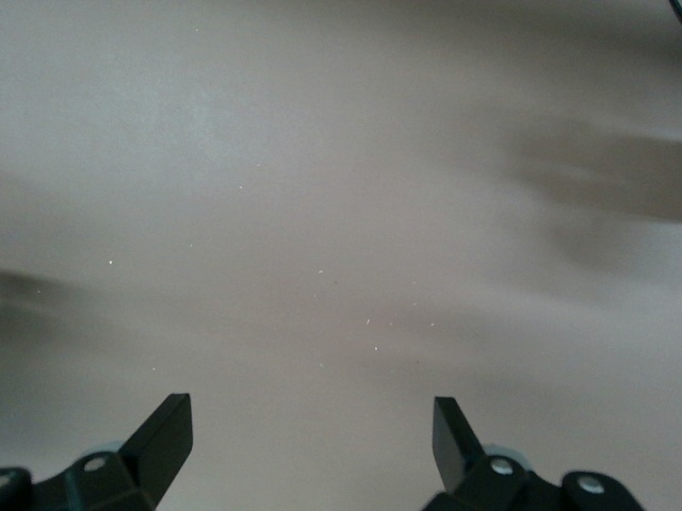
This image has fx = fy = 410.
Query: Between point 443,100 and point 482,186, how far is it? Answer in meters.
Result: roughly 0.112m
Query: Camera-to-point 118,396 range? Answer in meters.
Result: roughly 0.541m
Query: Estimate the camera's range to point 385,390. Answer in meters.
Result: roughly 0.532m
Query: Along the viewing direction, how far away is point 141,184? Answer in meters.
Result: roughly 0.504m
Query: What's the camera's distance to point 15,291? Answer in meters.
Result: roughly 0.524m
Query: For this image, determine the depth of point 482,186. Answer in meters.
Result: roughly 0.496m
